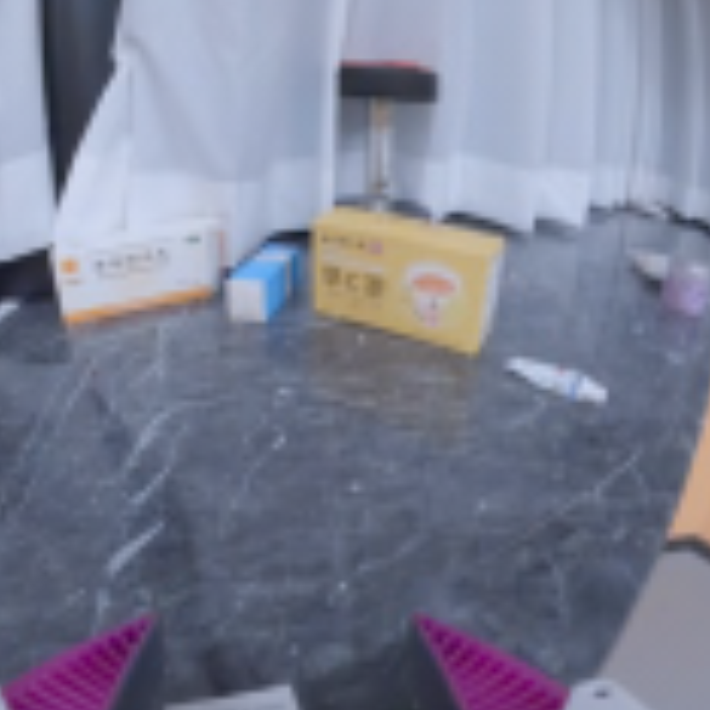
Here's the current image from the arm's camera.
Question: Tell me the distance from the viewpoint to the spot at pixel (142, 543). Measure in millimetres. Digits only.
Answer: 266

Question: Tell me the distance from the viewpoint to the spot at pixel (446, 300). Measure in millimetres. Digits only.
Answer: 477

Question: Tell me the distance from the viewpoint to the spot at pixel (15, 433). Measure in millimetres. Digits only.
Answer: 341

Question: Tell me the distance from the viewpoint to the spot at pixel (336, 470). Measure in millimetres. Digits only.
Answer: 334

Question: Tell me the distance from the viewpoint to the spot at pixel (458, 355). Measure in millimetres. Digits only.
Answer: 484

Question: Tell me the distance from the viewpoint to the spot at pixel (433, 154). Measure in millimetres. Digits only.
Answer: 795

